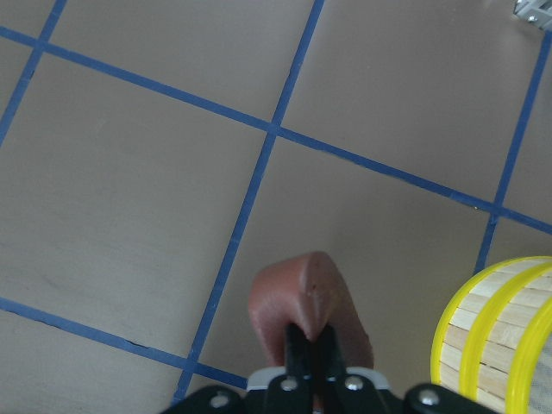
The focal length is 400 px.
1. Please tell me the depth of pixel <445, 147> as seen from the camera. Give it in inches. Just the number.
16.3
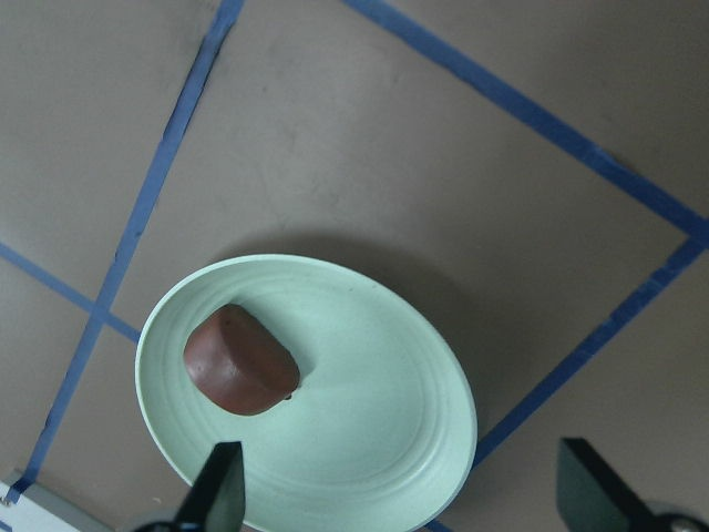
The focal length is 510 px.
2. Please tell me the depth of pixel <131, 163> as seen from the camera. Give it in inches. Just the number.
11.0
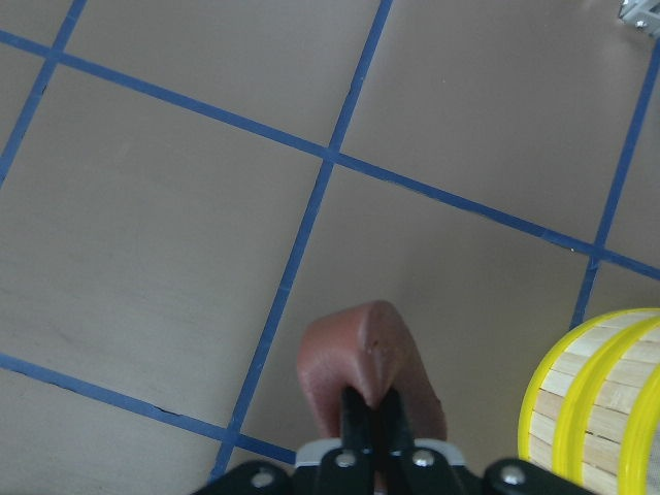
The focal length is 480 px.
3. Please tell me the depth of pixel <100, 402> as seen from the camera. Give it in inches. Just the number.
14.3
